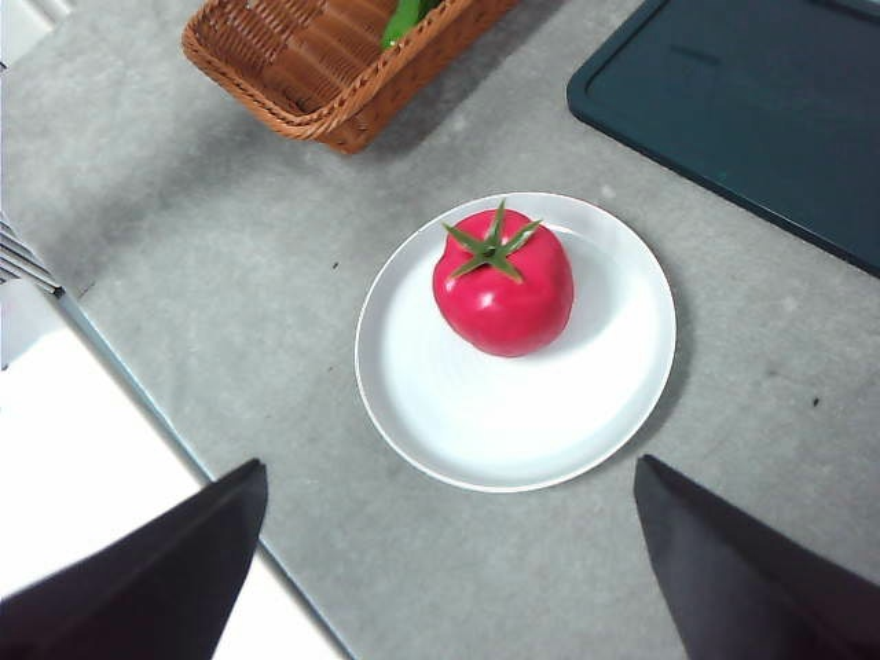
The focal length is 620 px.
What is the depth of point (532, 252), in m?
0.319
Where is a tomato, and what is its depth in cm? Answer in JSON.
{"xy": [505, 282], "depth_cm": 31.5}
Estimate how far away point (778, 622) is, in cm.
7.7
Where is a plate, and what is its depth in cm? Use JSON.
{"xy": [454, 414], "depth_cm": 36.1}
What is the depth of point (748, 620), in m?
0.084
